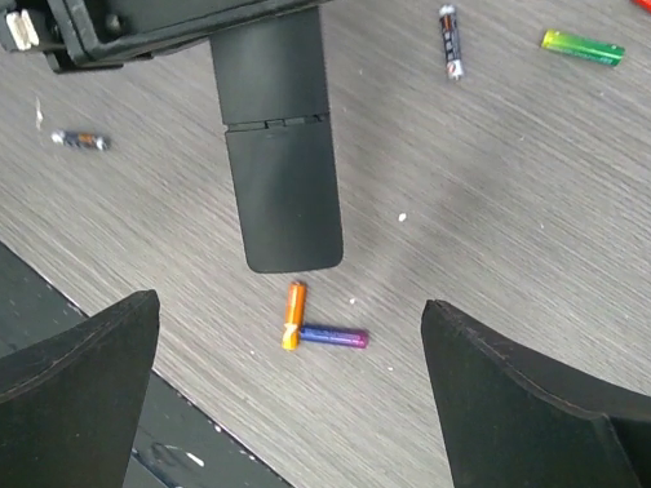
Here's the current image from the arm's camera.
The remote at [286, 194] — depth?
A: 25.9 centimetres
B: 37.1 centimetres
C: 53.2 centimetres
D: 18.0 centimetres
D

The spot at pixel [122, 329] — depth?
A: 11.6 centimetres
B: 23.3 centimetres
A

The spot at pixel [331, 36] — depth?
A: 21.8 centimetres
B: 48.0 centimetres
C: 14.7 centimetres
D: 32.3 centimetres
D

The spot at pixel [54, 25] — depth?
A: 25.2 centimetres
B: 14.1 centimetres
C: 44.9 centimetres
B

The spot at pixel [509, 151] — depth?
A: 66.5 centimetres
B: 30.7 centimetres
B

